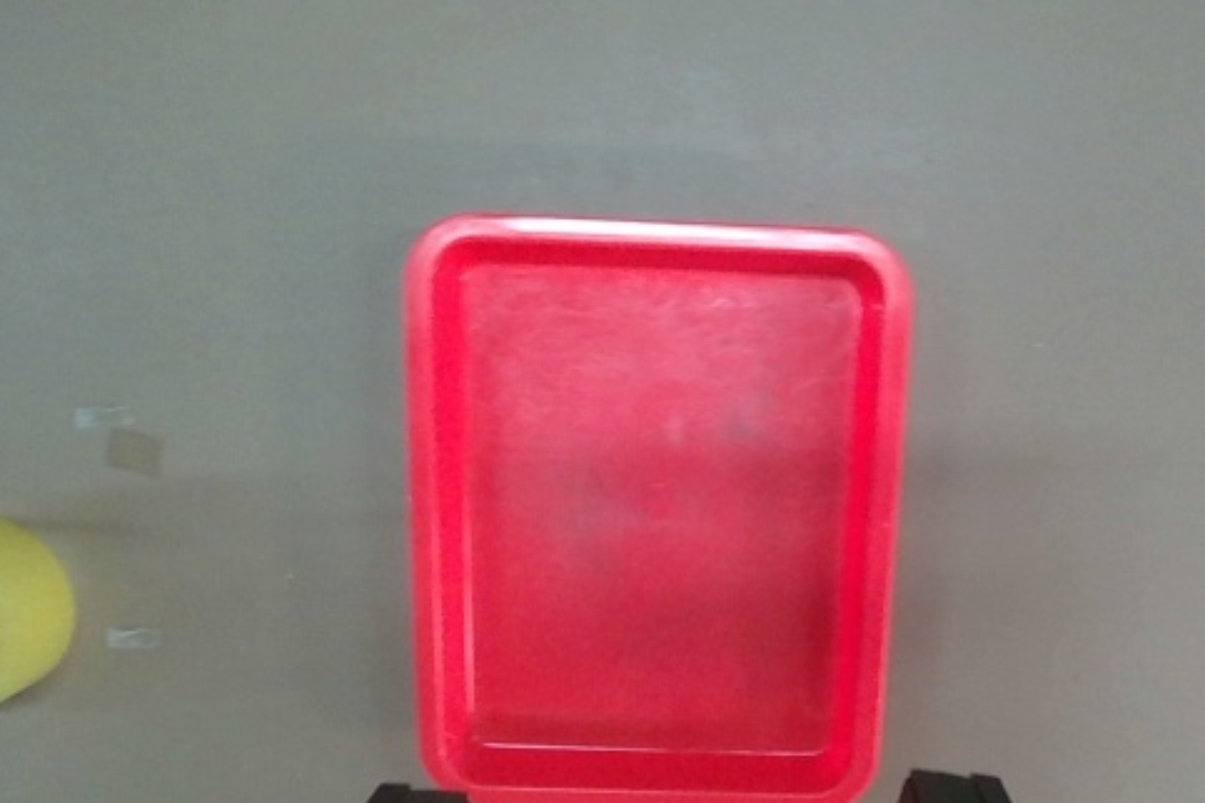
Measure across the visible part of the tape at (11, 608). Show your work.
True span ≈ 9.9 cm
Opposite edges: (11, 522), (11, 697)
Span in pixels = 697 - 522 = 175 px
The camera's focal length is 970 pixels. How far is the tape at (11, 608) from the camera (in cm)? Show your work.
Depth = focal length · true span / span in pixels = 970 · 9.9 / 175 = 54.9 cm
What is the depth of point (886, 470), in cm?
52.7
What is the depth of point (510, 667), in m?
0.57
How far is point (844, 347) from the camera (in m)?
0.54
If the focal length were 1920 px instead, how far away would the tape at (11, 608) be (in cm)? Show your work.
Depth = focal length · true span / span in pixels = 1920 · 9.9 / 175 = 108.6 cm
